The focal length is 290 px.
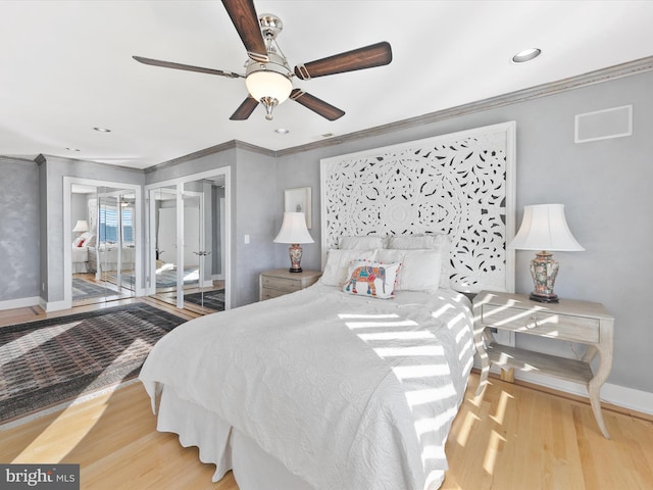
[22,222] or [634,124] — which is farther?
[22,222]

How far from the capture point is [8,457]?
1670 mm

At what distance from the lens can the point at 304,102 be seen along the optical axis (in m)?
1.97

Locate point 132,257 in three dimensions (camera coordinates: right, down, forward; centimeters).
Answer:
(-374, 25, 558)

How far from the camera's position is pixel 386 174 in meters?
3.27

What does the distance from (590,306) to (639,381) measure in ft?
2.30

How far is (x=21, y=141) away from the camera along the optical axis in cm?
381

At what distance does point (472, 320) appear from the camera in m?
2.34

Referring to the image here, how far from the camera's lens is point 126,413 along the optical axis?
2.08 meters

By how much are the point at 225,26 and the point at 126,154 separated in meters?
3.84

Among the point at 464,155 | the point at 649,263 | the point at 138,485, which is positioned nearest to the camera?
the point at 138,485

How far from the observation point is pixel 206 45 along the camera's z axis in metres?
1.89

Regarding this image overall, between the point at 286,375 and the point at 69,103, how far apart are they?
330 cm

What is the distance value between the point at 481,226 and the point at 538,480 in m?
1.88

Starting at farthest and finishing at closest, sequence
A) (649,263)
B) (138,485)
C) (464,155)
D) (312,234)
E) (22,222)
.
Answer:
(22,222) > (312,234) > (464,155) > (649,263) > (138,485)

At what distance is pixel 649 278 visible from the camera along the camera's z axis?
2.11 m

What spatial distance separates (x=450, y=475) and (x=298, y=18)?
2658 millimetres

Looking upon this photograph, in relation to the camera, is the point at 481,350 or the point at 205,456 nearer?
the point at 205,456

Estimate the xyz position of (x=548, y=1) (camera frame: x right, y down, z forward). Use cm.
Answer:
(119, -130, 155)

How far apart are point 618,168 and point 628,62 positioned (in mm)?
750

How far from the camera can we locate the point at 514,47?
6.29 feet

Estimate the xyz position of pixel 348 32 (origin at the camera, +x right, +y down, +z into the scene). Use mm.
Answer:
(134, -1301, 1771)

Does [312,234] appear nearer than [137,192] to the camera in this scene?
Yes
